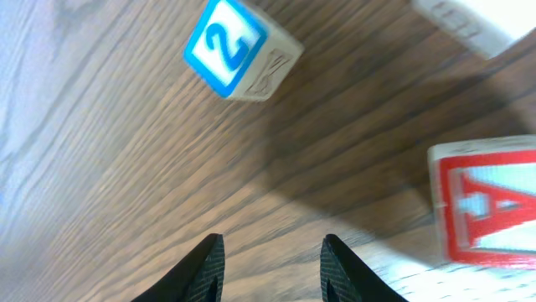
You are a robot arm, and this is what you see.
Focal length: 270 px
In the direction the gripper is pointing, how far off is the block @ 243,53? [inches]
1.2
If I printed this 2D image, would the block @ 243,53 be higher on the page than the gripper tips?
yes
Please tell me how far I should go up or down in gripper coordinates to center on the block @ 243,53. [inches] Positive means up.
2.4
